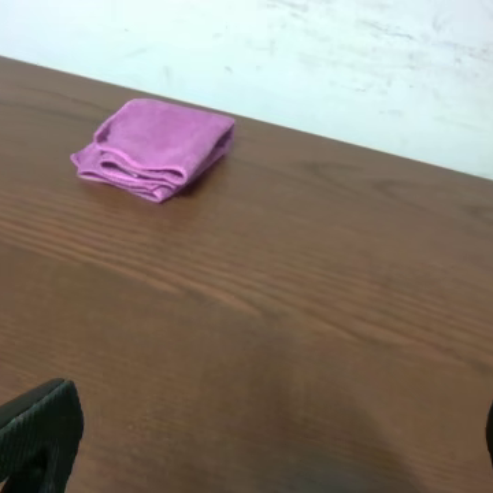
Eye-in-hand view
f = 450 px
Determine the axial distance between the fingertips and the purple cloth seen at column 160, row 141.
a) 371 mm
b) 1609 mm
c) 178 mm
d) 773 mm

a

Figure out whether the purple cloth seen at column 160, row 141 lies left or right of the hand.
a) right
b) left

b

